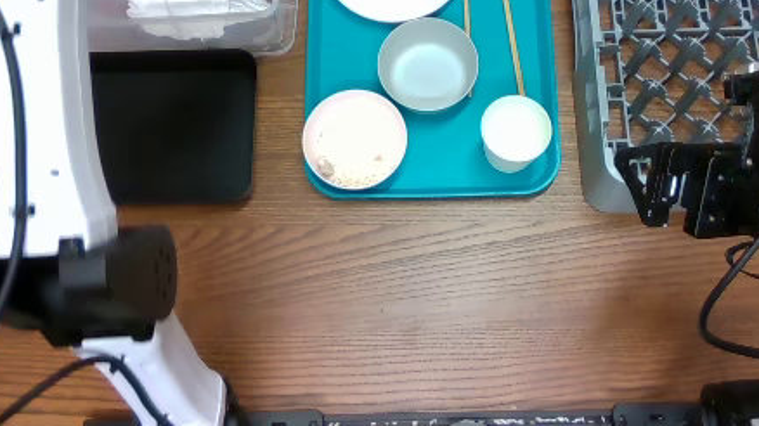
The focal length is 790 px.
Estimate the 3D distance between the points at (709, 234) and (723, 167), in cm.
5.2
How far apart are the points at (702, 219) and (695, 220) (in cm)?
0.6
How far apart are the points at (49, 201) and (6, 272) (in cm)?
8.0
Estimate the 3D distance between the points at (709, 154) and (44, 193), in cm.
44.0
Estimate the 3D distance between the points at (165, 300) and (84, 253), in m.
0.101
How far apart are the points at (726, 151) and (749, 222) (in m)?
0.054
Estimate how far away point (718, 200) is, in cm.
58.2
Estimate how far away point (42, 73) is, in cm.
42.6
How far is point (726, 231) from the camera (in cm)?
59.4
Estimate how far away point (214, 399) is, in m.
0.666
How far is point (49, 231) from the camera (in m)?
0.425
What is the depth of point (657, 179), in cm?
58.5
